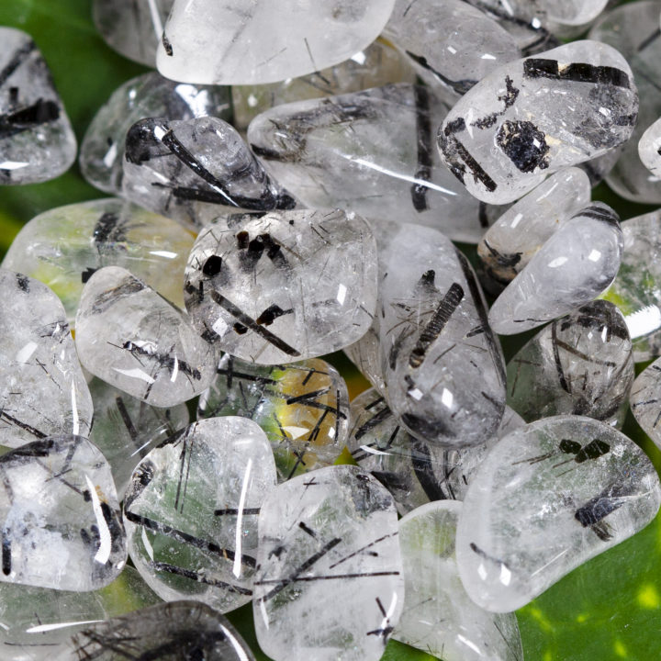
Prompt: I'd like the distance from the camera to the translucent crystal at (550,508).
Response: Looks like 14.5 cm.

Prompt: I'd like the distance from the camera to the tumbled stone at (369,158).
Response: Looks like 15.9 cm.

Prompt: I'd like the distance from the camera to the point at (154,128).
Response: Looks like 15.6 cm.

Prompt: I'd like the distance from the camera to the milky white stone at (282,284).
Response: Looks like 14.7 cm.

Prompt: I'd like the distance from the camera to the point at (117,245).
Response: Looks like 16.1 cm.

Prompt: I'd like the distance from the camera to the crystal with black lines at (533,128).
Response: Looks like 14.9 cm.

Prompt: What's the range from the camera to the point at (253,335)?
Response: About 14.8 cm.

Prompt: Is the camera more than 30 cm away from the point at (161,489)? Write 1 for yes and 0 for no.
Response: 0

